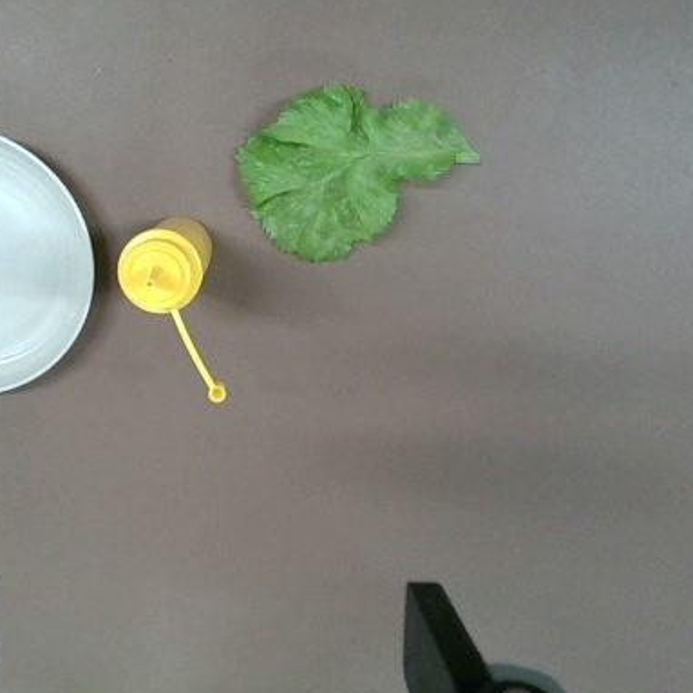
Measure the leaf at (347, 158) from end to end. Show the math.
Real size ≈ 14.3 cm
Edges: (261, 223), (422, 103)
Apparent size = √((422 - 261)² + (223 - 103)²) = 201 px
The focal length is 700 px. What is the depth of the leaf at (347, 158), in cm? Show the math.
Depth = focal length · real size / apparent size = 700 · 14.3 / 201 = 49.8 cm
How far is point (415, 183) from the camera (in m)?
0.518
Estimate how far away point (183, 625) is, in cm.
60.8
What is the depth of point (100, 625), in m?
0.608
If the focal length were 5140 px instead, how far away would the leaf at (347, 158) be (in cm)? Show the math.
Depth = focal length · real size / apparent size = 5140 · 14.3 / 201 = 365.7 cm
